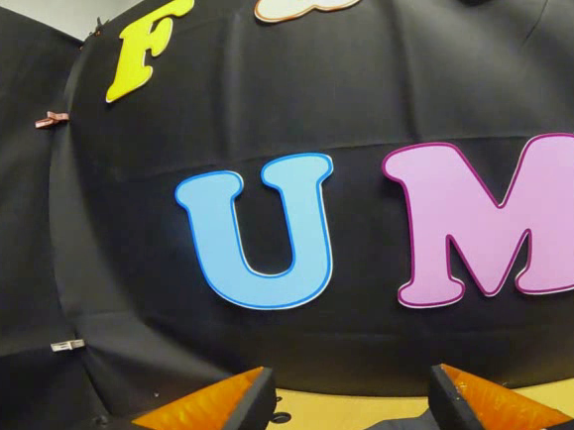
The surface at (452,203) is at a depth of 0.444 meters.
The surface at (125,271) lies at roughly 0.747 meters from the camera.
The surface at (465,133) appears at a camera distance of 0.426 meters.
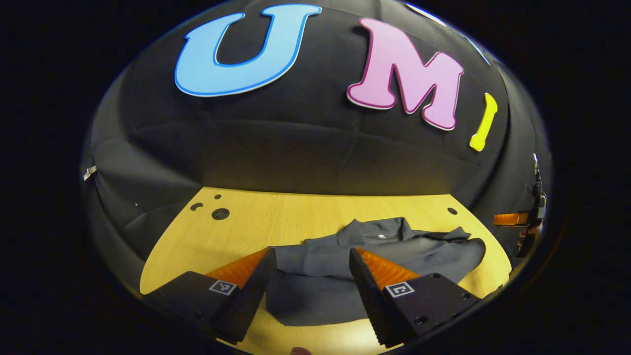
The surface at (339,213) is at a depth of 0.443 meters.
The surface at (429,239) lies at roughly 0.320 meters from the camera.
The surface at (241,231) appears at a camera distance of 0.340 meters.
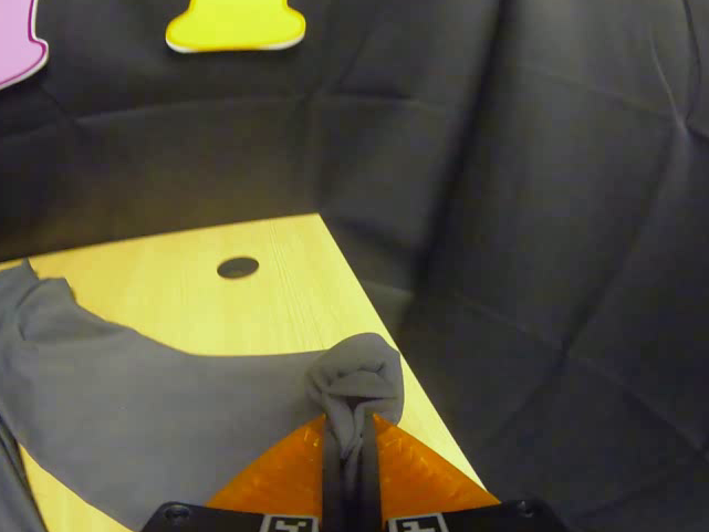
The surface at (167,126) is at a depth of 0.369 meters.
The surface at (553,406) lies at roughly 0.409 meters from the camera.
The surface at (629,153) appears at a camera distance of 0.288 meters.
